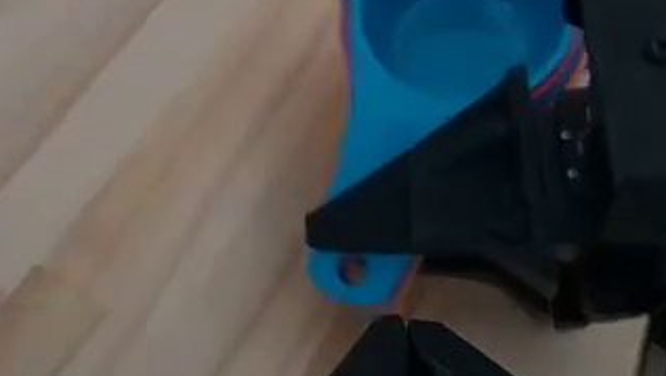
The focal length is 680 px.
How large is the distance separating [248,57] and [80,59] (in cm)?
6.1

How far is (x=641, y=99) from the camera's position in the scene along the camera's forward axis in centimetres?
12.8

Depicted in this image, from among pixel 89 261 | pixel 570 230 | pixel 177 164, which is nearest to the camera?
pixel 570 230

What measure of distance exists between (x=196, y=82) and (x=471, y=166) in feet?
0.371

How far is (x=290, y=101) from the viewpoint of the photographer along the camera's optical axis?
267 mm

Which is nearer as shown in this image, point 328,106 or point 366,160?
point 366,160

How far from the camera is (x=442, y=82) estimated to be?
0.222 metres

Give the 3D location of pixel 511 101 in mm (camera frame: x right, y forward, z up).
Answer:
(49, 186, 23)

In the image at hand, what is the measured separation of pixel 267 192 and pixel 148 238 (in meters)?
0.047

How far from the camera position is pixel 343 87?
27.9cm

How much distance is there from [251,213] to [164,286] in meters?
0.041

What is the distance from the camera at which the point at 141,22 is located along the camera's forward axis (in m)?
0.253

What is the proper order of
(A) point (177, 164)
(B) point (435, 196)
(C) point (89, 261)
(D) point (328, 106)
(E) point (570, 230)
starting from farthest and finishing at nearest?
(D) point (328, 106)
(A) point (177, 164)
(C) point (89, 261)
(B) point (435, 196)
(E) point (570, 230)

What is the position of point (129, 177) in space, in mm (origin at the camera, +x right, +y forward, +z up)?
(-69, 232, 3)

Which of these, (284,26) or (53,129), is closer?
(53,129)

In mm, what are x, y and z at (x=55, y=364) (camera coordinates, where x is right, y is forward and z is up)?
(-84, 205, -54)

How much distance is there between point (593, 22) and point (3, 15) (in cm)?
19.0

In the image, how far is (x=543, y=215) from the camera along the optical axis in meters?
0.172

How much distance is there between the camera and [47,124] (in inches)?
8.95

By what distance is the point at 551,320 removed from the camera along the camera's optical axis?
278mm

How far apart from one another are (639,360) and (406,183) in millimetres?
170

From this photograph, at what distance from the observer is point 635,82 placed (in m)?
0.130

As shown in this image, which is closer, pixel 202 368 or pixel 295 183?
pixel 202 368
